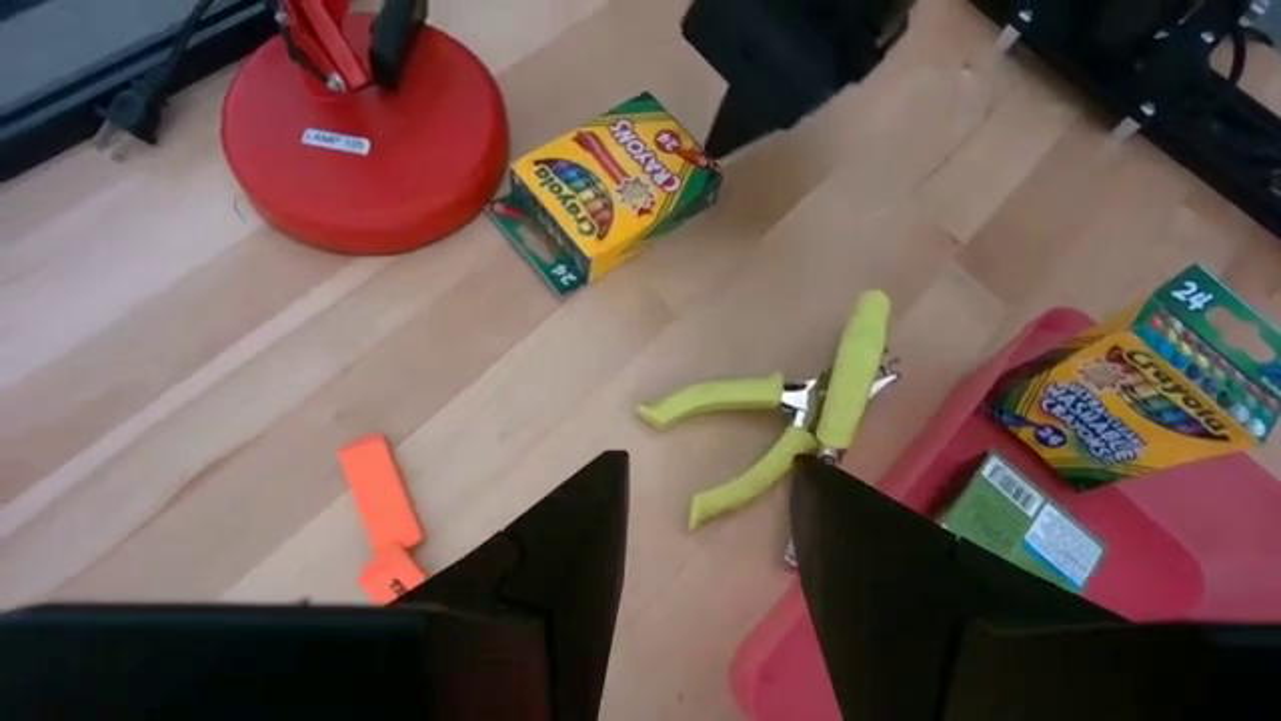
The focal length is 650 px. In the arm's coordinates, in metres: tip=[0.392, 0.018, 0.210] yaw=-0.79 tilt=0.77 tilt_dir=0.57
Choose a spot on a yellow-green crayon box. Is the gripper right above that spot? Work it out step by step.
Yellow-green crayon box: pixel (1145, 399)
Going straight down, the gripper lands at: (580, 584)
Offset right in the image ~ 0.249 m
Offset up in the image ~ 0.077 m
Image right, in the arm's axes = (cos(yaw), sin(yaw)) = (cos(-0.79), sin(-0.79)) = (0.704, -0.710)
Image up, in the arm's axes = (-sin(yaw), cos(yaw)) = (0.710, 0.704)
Move = offset right * image right + offset up * image up = 0.249 * (0.704, -0.710) + 0.077 * (0.710, 0.704) = (0.230, -0.123) m
Goal = tip + move = (0.392, 0.018) + (0.230, -0.123) = (0.622, -0.105) m
Distance to move = sqrt(0.230**2 + (-0.123)**2) = 0.261 m
Lined up (within 0.02 m)? 0.261 >= 0.02, so no
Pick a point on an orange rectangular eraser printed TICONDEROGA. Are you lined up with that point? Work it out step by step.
Orange rectangular eraser printed TICONDEROGA: pixel (367, 461)
Going straight down, the gripper lands at: (580, 584)
Offset right in the image ~ -0.102 m
Offset up in the image ~ 0.052 m
Image right, in the arm's axes = (cos(yaw), sin(yaw)) = (cos(-0.79), sin(-0.79)) = (0.704, -0.710)
Image up, in the arm's axes = (-sin(yaw), cos(yaw)) = (0.710, 0.704)
Move = offset right * image right + offset up * image up = -0.102 * (0.704, -0.710) + 0.052 * (0.710, 0.704) = (-0.035, 0.109) m
Goal = tip + move = (0.392, 0.018) + (-0.035, 0.109) = (0.357, 0.127) m
Distance to move = sqrt((-0.035)**2 + 0.109**2) = 0.114 m
Lined up (within 0.02 m)? 0.114 >= 0.02, so no
